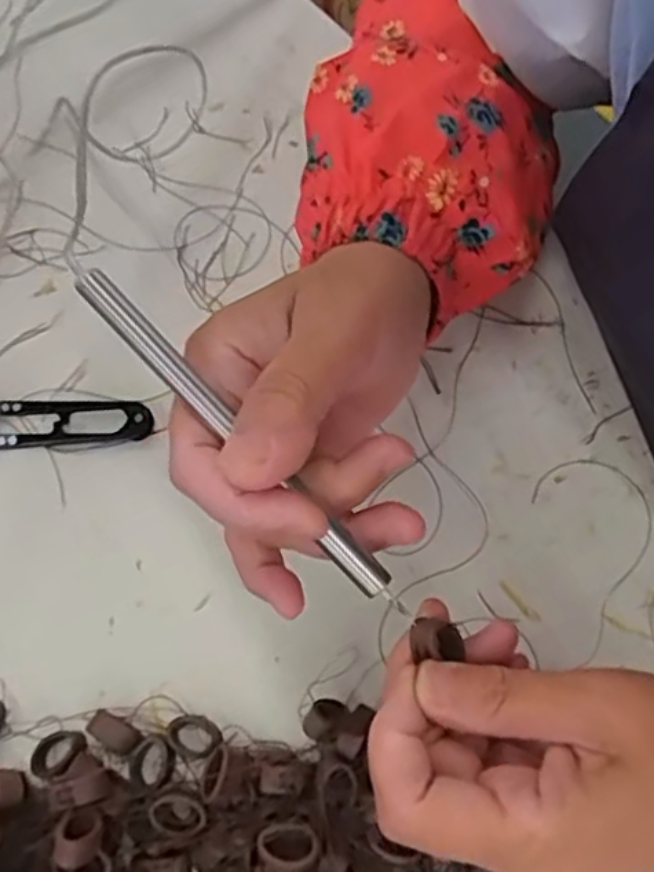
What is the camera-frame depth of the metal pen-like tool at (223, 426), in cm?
23.6
